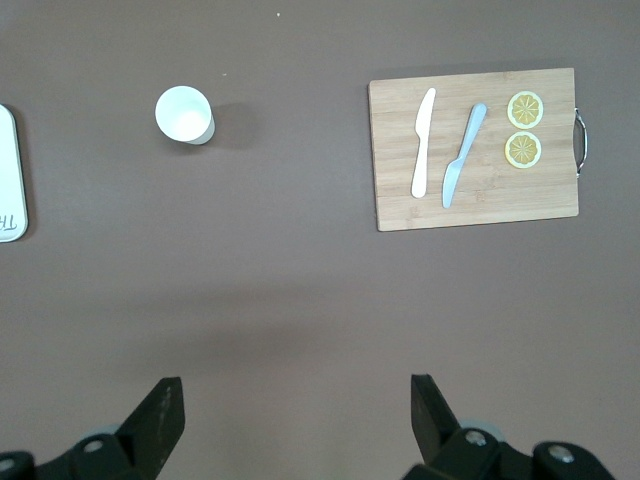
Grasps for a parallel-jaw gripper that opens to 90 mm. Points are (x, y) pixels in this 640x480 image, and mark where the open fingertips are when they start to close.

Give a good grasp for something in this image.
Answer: [[170, 142], [207, 93]]

